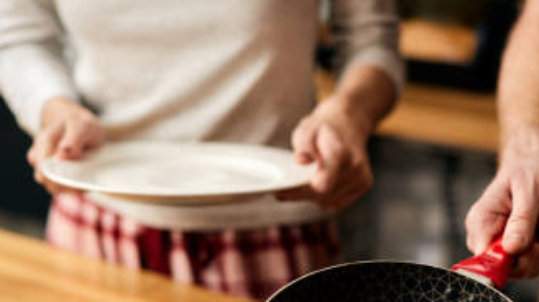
At full length, the white plate at column 179, row 171 measures close to 25 cm.
Comparing the white plate at column 179, row 171 with the frying pan, the nearer to the camera is the frying pan.
The straight-line distance between the white plate at column 179, row 171 and the frying pan at column 395, row 301 is 36 cm.
